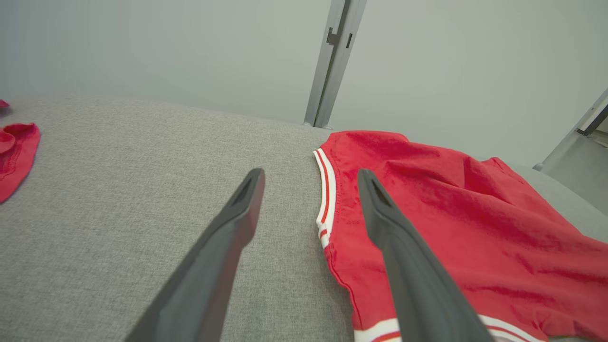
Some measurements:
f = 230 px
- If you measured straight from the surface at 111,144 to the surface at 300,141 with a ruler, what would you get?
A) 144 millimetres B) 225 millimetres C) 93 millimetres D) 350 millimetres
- B)
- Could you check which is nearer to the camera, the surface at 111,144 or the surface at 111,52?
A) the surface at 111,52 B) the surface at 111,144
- B)
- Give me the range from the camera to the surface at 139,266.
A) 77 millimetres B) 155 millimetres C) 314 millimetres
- B)
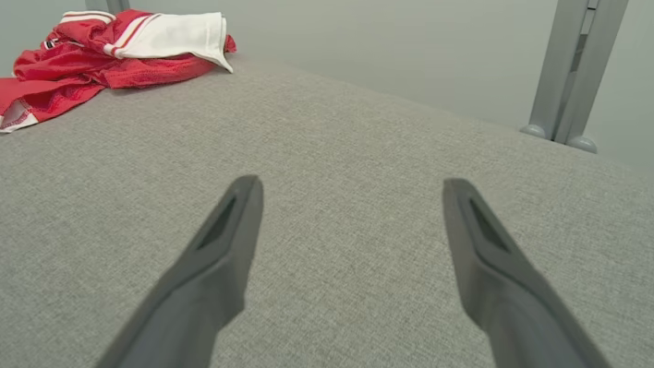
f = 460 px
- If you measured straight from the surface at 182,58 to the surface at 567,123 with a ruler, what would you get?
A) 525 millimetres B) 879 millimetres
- A)
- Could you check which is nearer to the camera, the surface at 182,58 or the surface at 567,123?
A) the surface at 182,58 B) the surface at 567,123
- A)
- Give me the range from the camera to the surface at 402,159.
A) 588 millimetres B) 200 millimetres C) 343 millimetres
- C)
